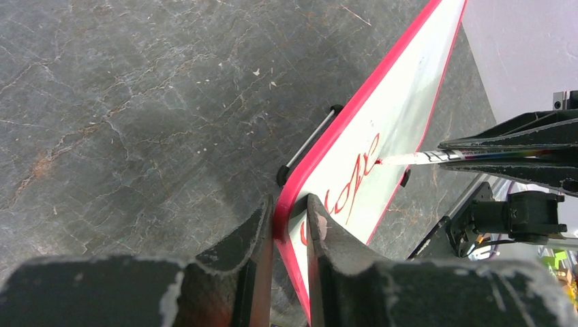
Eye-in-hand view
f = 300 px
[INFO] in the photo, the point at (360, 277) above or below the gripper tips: below
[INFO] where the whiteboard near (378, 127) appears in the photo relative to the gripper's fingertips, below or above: above
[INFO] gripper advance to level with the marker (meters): 0.072
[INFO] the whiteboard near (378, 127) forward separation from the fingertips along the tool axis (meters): 0.072
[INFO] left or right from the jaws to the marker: right
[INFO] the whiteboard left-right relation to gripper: right
